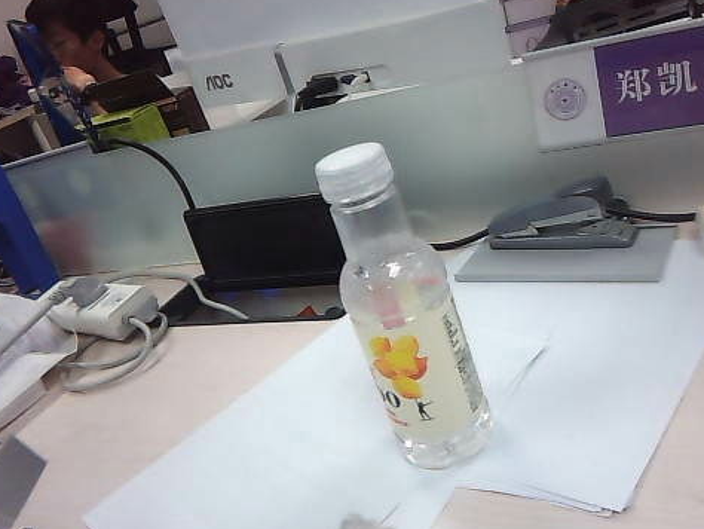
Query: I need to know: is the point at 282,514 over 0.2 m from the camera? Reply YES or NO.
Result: YES
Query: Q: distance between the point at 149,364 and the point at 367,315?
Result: Approx. 0.375 m
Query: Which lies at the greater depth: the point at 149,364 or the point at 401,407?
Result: The point at 149,364
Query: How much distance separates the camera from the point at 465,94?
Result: Approx. 0.632 m
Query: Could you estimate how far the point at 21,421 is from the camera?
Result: Approx. 0.662 m
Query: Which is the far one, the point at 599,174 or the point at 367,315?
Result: The point at 599,174
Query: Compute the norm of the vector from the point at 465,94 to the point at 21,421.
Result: Approx. 0.522 m
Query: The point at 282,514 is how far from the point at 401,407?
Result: Approx. 0.108 m
